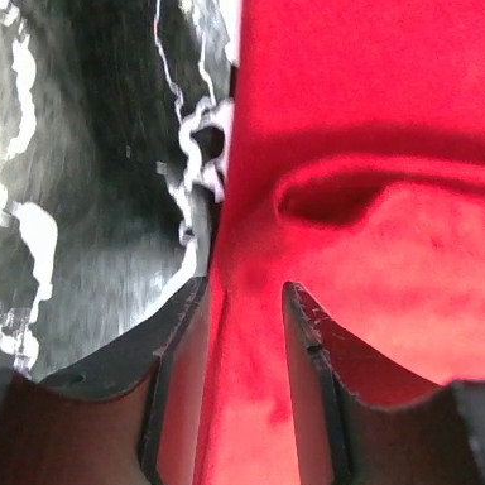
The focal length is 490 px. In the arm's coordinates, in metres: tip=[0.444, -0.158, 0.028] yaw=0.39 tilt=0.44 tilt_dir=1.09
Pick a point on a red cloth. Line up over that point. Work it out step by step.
Red cloth: at (442, 154)
Going straight down, the gripper lands at: (239, 276)
Gap right in the picture ≈ 0.065 m
Gap up in the picture ≈ 0.034 m
Picture right, in the arm's axes = (cos(yaw), sin(yaw)) = (cos(0.39), sin(0.39)) = (0.925, 0.380)
Picture up, in the arm's axes = (-sin(yaw), cos(yaw)) = (-0.380, 0.925)
Move = gap right × picture right + gap up × picture up = 0.065 × (0.925, 0.380) + 0.034 × (-0.380, 0.925) = (0.047, 0.056) m
Goal = tip + move = (0.444, -0.158) + (0.047, 0.056) = (0.491, -0.102) m
Length of the move = √(0.047² + 0.056²) = 0.073 m
Lined up already (within 0.02 m)? 0.073 ≥ 0.02, so no
